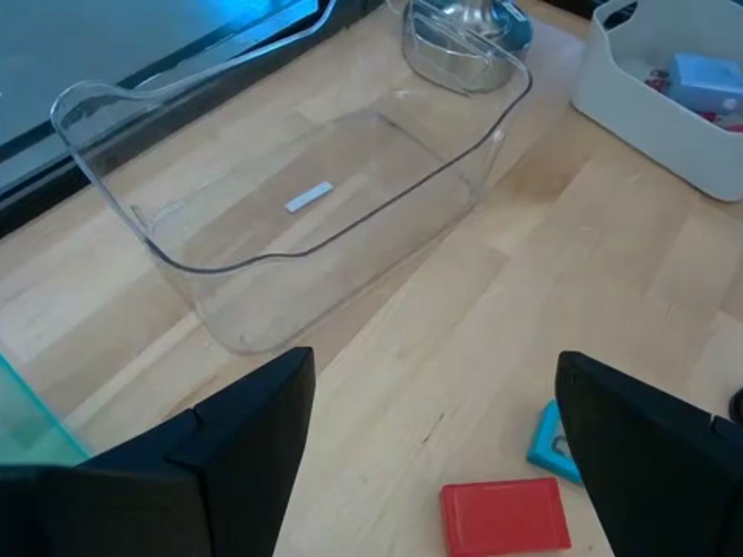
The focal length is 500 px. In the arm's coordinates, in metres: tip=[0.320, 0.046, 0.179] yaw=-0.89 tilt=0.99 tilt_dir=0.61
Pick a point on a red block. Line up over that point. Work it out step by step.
Red block: at (503, 515)
Spot straight below the gripper: (368, 532)
Error right in the image ~ 0.068 m
Error up in the image ~ 0.006 m
Image right, in the arm's axes = (cos(yaw), sin(yaw)) = (cos(-0.89), sin(-0.89)) = (0.629, -0.777)
Image up, in the arm's axes = (-sin(yaw), cos(yaw)) = (0.777, 0.629)
Move = error right * image right + error up * image up = 0.068 * (0.629, -0.777) + 0.006 * (0.777, 0.629) = (0.047, -0.049) m
Target = tip + move = (0.320, 0.046) + (0.047, -0.049) = (0.367, -0.003) m
Length of the move = sqrt(0.047**2 + (-0.049)**2) = 0.068 m
Already lined up (within 0.02 m)? 0.068 >= 0.02, so no
